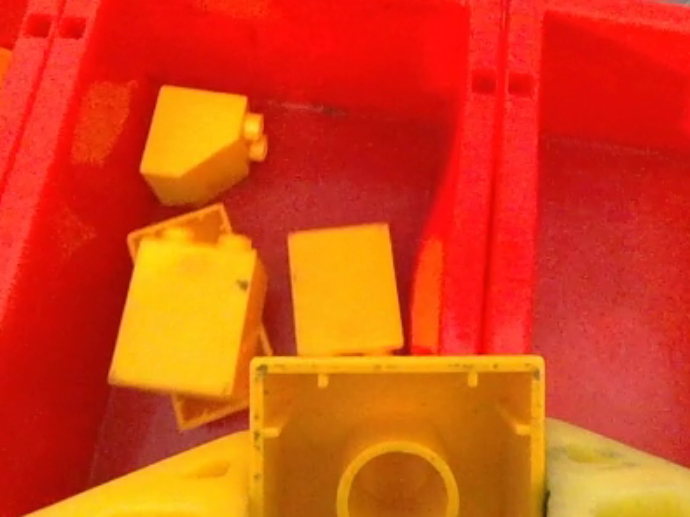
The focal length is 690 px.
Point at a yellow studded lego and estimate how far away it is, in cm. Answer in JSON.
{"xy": [397, 467], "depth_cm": 8.8}
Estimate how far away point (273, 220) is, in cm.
24.6
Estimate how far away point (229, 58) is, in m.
0.231
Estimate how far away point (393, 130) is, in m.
0.260
